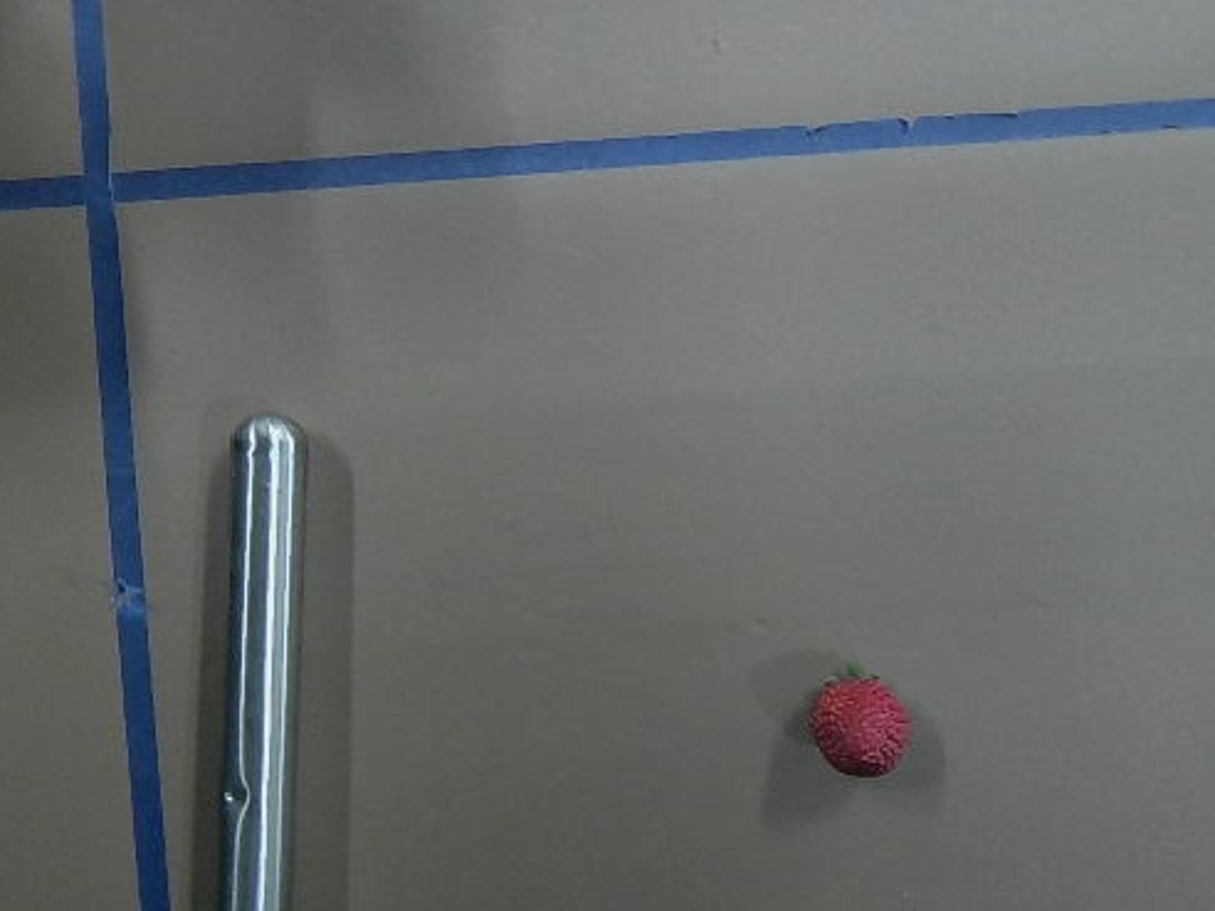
**Question:** Panning which way, right or left, would bring the metal rod at <270, 445> through the centre of the view before it exits?
**Answer:** left

**Question:** Which side of the berry at <858, 717> is the midpoint between the metal rod at <270, 445> and the berry at <858, 717>, right or left?
**Answer:** left

**Question:** One statement says the berry at <858, 717> is right of the image centre; another says it is left. Which should be rejected, the second or the first?
**Answer:** the second

